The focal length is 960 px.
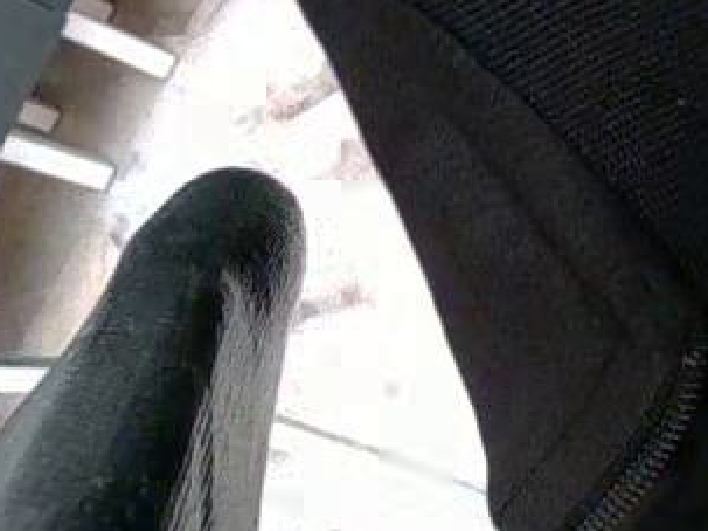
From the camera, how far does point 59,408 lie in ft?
0.21

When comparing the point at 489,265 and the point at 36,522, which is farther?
the point at 489,265

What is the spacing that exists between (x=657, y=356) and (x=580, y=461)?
15mm

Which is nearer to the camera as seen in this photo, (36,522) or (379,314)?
(36,522)

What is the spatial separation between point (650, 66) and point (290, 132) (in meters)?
1.06

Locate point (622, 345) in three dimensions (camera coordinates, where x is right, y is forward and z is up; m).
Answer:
(0.024, 0.083, -0.007)

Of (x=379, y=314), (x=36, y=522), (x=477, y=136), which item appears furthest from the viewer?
(x=379, y=314)

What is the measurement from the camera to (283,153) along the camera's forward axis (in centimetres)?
111.9

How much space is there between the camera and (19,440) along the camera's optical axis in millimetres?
64

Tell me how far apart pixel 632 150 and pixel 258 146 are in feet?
3.59

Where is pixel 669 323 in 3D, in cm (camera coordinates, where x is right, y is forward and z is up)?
(2.7, 7.8, -0.5)

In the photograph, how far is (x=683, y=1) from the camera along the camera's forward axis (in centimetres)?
7.0

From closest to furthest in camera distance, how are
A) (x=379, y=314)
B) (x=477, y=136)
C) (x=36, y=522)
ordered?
(x=36, y=522) < (x=477, y=136) < (x=379, y=314)

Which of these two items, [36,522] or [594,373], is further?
[594,373]

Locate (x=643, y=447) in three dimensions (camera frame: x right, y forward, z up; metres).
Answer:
(0.025, 0.081, -0.016)

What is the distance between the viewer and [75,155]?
51.04 inches

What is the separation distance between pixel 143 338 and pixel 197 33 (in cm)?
130.1

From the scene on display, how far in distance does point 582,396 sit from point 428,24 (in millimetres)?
37

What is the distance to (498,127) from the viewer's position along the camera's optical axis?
8.2 centimetres

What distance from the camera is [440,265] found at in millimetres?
101

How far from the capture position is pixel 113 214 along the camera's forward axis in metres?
1.33

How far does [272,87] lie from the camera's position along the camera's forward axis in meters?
1.16

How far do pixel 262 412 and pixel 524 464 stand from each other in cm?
2.7
